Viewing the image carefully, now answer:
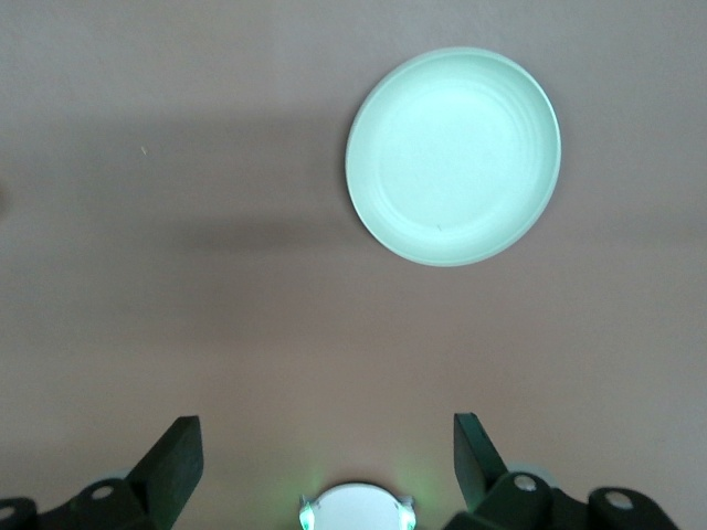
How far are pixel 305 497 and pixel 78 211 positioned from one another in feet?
1.751

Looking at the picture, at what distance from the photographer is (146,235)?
50.7cm

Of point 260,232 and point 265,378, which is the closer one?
point 260,232

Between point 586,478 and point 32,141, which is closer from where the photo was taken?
point 32,141

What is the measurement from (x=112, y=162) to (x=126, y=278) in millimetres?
143

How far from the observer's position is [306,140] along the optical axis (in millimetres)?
462

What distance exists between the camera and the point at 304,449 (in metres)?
0.642

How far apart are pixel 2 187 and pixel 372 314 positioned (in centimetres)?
45.6

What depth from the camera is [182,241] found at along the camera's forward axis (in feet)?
1.672

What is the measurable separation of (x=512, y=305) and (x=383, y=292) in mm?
164

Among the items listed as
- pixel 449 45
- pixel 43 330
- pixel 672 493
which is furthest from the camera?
pixel 672 493

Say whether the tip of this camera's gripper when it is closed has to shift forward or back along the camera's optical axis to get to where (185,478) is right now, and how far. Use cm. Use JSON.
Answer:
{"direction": "back", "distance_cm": 2.9}

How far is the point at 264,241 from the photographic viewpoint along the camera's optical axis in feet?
1.669

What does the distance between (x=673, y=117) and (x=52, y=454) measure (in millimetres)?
938

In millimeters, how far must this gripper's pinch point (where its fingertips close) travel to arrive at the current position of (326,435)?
505

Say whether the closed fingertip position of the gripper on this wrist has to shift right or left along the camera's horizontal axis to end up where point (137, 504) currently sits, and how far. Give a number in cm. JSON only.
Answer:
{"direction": "left", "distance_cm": 4.1}

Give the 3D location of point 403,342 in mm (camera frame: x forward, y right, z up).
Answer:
(563, 62, -100)

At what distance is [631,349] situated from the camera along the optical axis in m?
0.564

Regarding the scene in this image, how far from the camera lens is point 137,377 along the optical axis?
589 millimetres

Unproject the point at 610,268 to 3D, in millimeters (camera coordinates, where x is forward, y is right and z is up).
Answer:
(518, 310, -3)

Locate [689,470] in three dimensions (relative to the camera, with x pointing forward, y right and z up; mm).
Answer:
(652, 513, -314)

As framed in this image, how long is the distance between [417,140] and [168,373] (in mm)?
449

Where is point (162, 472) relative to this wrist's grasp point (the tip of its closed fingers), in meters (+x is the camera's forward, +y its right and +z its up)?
(-0.045, -0.043, 0.002)

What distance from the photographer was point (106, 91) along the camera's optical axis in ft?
1.455

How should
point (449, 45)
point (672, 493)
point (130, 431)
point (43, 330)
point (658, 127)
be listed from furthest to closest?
point (672, 493), point (130, 431), point (43, 330), point (658, 127), point (449, 45)

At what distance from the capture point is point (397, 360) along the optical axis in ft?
1.886

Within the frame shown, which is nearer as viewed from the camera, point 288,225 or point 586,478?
point 288,225
